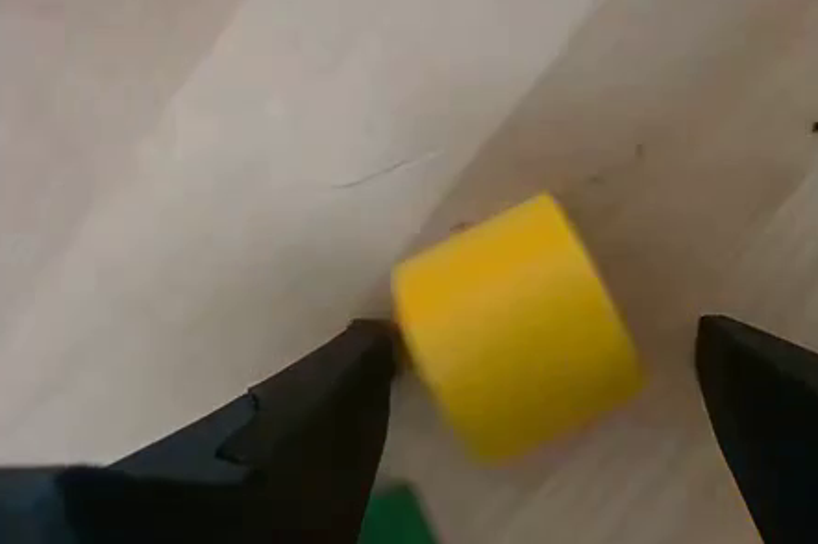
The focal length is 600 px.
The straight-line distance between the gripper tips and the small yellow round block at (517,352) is 28 mm.
